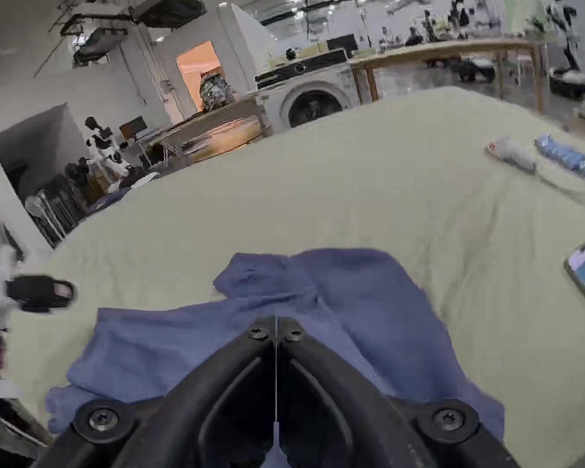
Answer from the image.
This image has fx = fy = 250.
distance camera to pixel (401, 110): 73.9 cm
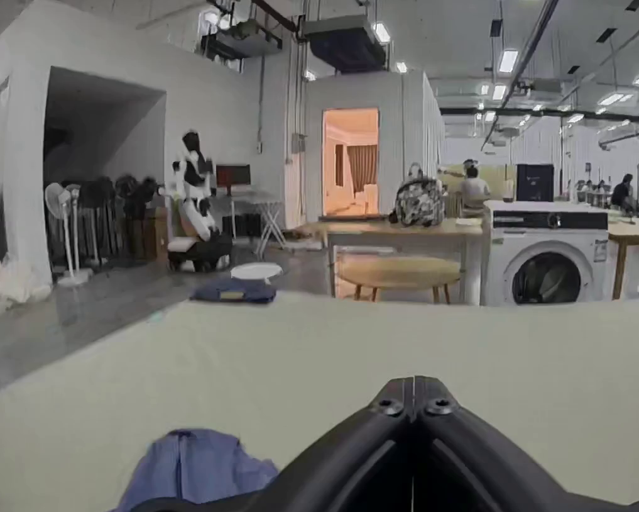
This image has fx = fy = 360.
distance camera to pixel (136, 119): 495.0 cm
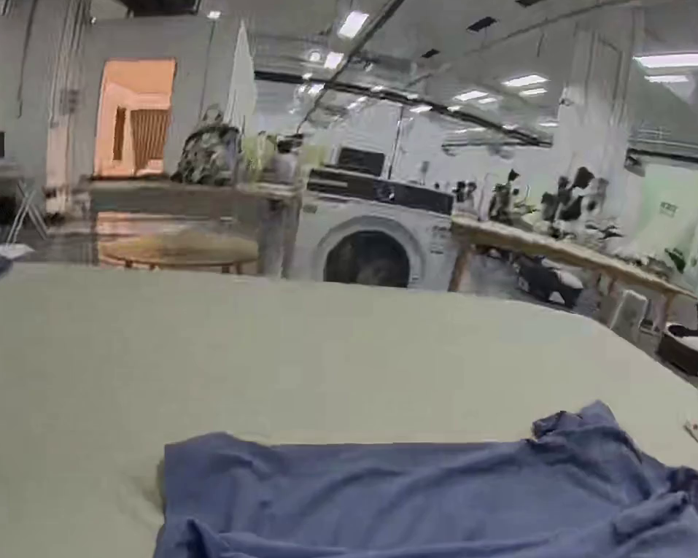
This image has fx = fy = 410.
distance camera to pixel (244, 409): 44.4 cm
